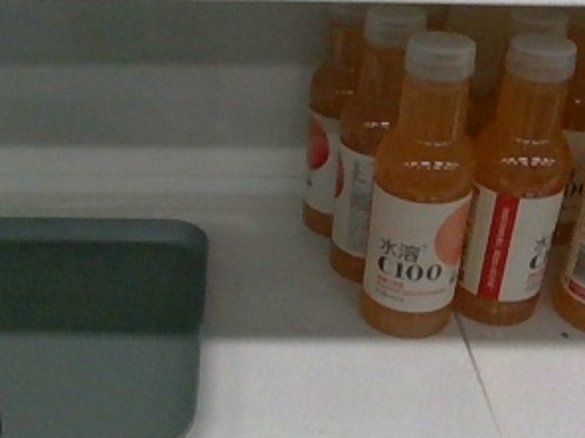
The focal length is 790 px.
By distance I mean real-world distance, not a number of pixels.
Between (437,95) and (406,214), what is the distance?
74 mm

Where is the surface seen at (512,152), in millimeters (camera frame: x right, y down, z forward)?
(137, -42, 503)

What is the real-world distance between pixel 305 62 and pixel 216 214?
143 mm

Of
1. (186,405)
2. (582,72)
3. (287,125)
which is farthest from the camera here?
(287,125)

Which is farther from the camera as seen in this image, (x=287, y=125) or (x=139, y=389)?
(x=287, y=125)

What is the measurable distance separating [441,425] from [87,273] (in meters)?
0.272

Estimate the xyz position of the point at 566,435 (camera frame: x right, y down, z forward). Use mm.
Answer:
(159, 127, 471)

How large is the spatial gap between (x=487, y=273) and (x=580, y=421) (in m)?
0.109

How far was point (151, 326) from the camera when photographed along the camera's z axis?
1.705ft

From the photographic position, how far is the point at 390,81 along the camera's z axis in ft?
1.712

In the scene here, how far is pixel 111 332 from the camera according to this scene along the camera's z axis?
514 mm

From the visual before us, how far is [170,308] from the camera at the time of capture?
1.769 feet

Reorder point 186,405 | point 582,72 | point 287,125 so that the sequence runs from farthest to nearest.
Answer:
point 287,125 → point 582,72 → point 186,405

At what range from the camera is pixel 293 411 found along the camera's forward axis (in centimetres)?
46.7

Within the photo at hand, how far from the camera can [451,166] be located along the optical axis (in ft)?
1.586

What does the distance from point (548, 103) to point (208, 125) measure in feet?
0.898

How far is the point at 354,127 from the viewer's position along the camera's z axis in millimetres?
542

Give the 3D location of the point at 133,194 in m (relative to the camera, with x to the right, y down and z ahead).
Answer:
(-0.137, -0.021, 0.671)

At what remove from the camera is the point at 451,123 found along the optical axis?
478 millimetres

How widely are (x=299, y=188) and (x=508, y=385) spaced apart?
256 mm

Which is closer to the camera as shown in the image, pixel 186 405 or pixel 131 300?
pixel 186 405

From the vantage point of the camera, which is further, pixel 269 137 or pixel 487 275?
pixel 269 137

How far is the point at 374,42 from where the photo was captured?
1.695ft
